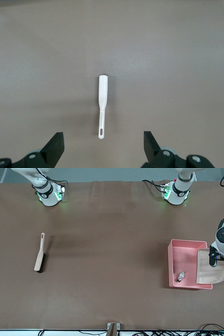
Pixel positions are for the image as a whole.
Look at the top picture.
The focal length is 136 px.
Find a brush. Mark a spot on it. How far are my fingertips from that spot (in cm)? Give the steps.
Where the fingertips would meet: pixel (104, 133), depth ≈ 16.4 cm
Brush: pixel (102, 94), depth ≈ 61.8 cm
Ahead = object depth - fingertip depth = 61.8 - 16.4 = 45.4 cm
Right of the fingertips ≈ -3.5 cm
Down from the fingertips ≈ -1.5 cm
Total distance = sqrt(ahead^2 + right^2 + down^2) = sqrt(45.4^2 + (-3.5)^2 + (-1.5)^2) = 45.6 cm
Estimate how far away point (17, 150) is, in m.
0.66
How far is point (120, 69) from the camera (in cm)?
64.8
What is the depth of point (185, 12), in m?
0.64
